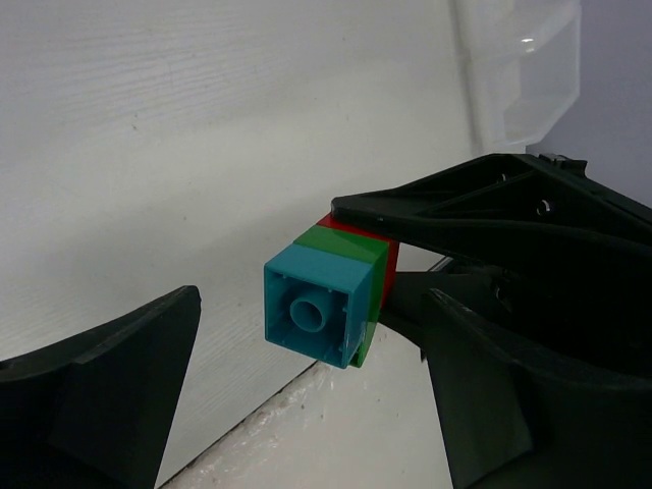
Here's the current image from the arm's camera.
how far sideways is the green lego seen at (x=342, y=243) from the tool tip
right by 13 mm
